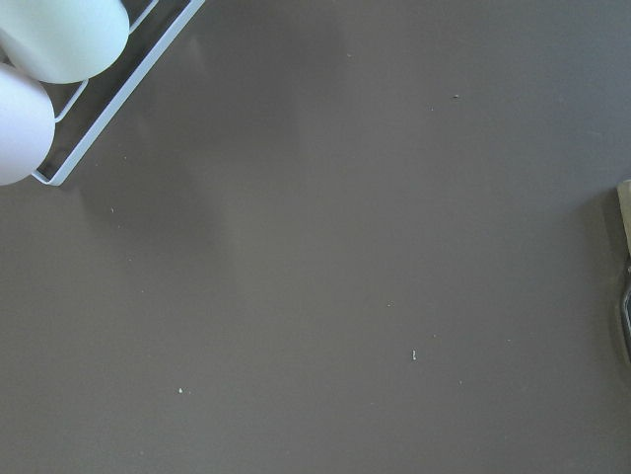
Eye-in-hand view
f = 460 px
How far off is pixel (323, 38) from pixel (527, 337) in centimetres?
28.5 cm.
Which is more close to camera, pixel (368, 159) or pixel (23, 87)?
Pixel (23, 87).
Depth reading at pixel (350, 303) in centimetres?
36.1 cm.
Say the depth of pixel (241, 37). (Unit: centimetres)
36.0 cm.
Estimate depth: pixel (528, 417). (Unit: centimetres)
36.2 cm.
Are the camera and pixel (323, 38) less than 80 cm apart? Write 1 for yes and 0 for no.
1
Next, the distance between pixel (241, 37) and pixel (23, 87). (Unit: centimetres)
16.1 cm.
How far into the scene is pixel (527, 337), counting from the camera in centimetres?
36.1 cm.
